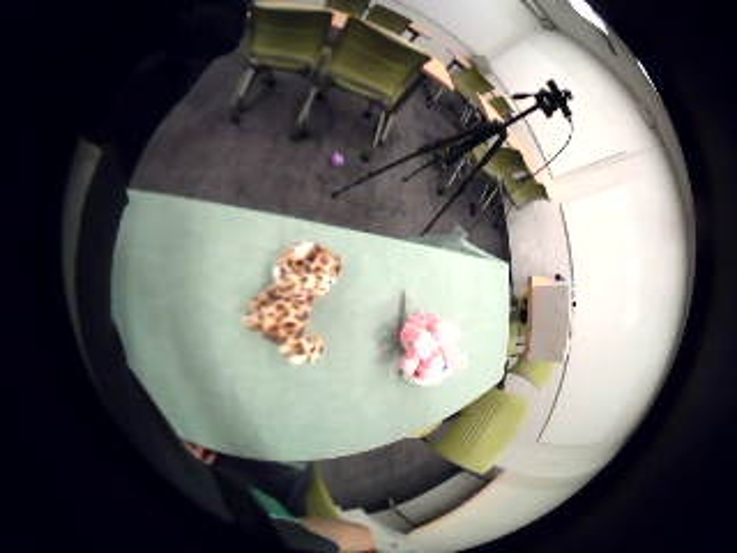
**Question:** How much distance separates the camera from the spot at pixel (360, 155)? (in metres)
**Answer:** Roughly 1.189 m.

**Question:** How much distance separates the camera from the spot at pixel (365, 192)? (in metres)
**Answer:** Roughly 1.181 m.

**Question:** How much distance separates the camera from the spot at pixel (330, 120)? (in metres)
**Answer:** Roughly 1.101 m.

**Question:** How much distance separates the camera from the spot at pixel (291, 146)? (in metres)
**Answer:** Roughly 0.955 m.

**Question:** How much distance separates the camera from the spot at pixel (489, 312)? (in metres)
**Answer:** Roughly 0.456 m.

**Question:** How much distance separates the camera from the spot at pixel (392, 178)? (in metres)
**Answer:** Roughly 1.311 m.

**Question:** Under 0.4 m from the camera, the spot at pixel (321, 153)? True or false?
**Answer:** False.

